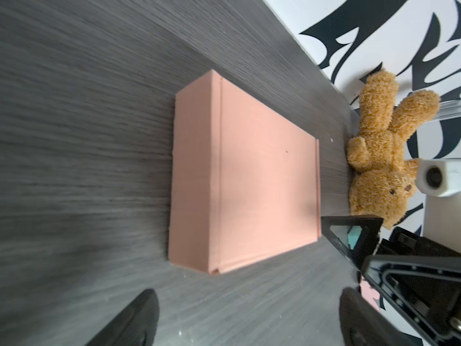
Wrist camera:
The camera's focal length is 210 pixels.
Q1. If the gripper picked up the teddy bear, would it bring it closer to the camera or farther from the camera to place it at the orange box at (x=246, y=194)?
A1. Closer.

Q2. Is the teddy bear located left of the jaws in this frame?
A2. No.

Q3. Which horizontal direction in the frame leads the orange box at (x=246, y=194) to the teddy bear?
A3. Right.

